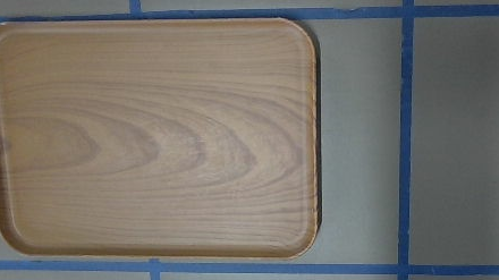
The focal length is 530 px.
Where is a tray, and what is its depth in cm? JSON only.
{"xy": [153, 138], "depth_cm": 49.3}
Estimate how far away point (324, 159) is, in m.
0.489
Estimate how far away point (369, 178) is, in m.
0.490
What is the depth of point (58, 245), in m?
0.519
